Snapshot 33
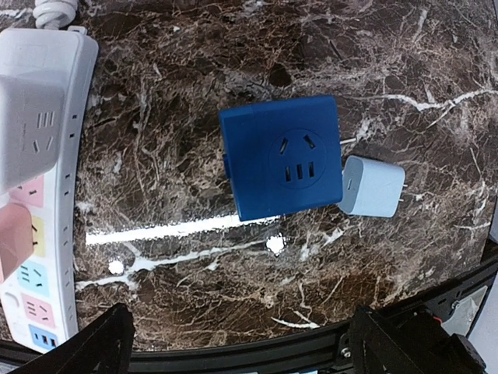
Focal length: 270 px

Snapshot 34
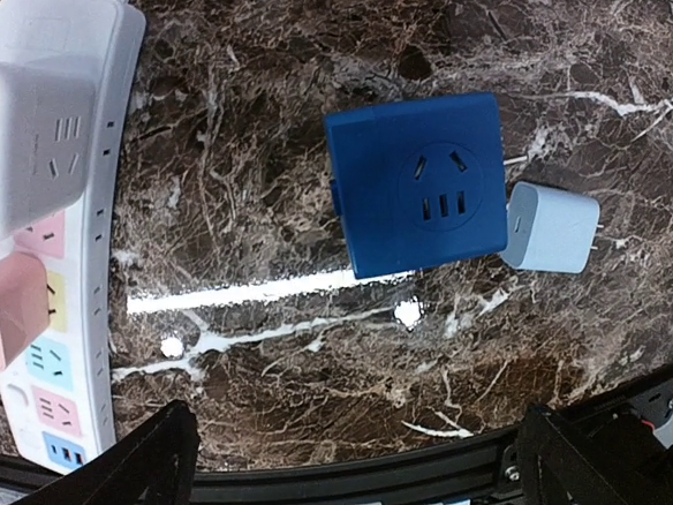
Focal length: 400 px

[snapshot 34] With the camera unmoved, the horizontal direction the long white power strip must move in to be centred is right.
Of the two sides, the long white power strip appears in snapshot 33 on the left.
